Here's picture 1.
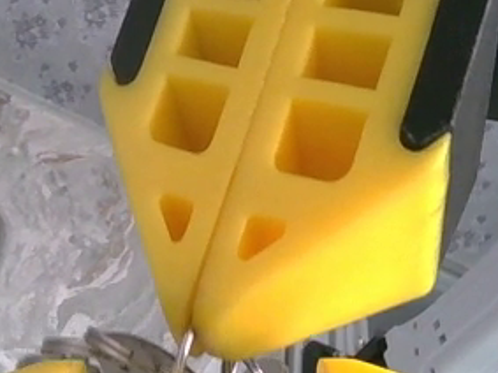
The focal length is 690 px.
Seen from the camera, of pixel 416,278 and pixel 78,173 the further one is pixel 78,173.
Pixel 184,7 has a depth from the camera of 0.101 m.
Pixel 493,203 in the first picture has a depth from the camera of 0.864 m.
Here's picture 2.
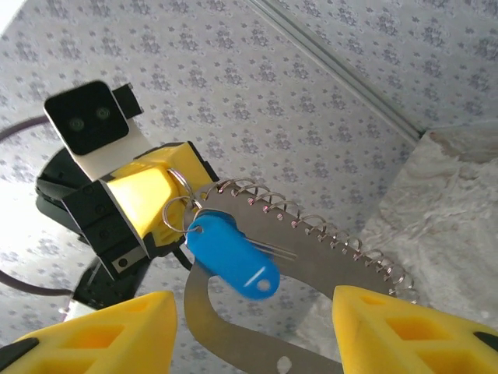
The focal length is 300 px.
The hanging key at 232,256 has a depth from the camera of 0.138 m.
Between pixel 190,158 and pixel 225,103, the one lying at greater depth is pixel 225,103.
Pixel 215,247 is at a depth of 0.139 m.
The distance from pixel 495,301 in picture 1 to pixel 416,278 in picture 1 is 0.388 m.
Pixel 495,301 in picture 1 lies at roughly 0.463 m from the camera.
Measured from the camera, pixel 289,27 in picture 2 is 0.737 m away.
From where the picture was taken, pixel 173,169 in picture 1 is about 0.095 m away.
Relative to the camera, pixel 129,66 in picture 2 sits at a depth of 0.698 m.
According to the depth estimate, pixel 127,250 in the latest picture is 0.210 m from the camera.
